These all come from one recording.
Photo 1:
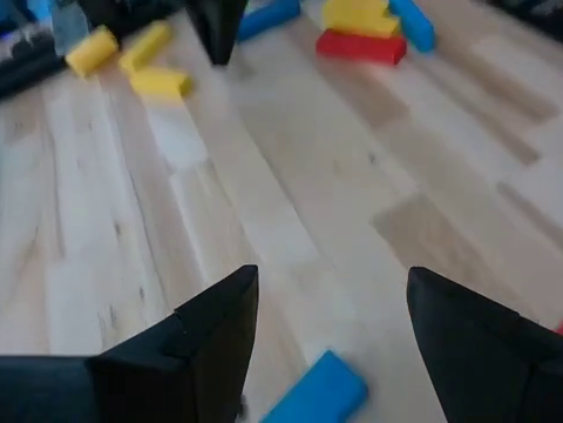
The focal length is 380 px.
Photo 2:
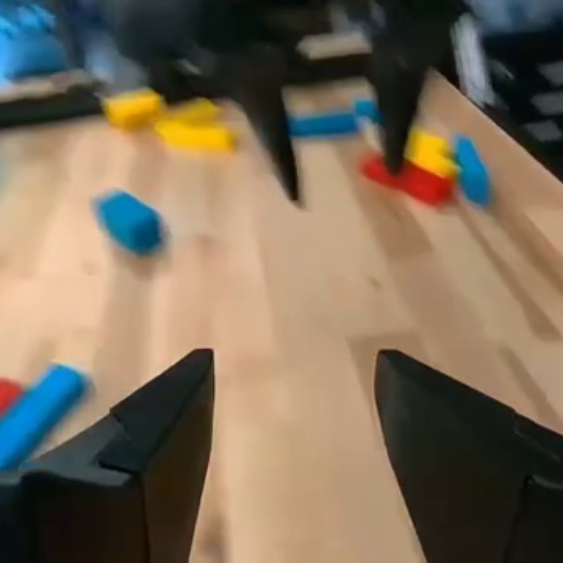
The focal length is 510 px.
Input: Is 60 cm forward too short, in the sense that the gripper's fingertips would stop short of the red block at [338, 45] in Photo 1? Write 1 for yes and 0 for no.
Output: 0
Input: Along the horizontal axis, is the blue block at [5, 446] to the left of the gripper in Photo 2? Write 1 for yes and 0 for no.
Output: 1
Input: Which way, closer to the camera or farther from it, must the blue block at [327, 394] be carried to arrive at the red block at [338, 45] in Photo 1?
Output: farther
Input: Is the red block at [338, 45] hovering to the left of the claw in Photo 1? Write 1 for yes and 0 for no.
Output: 0
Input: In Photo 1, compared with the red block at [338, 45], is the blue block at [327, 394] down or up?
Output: down
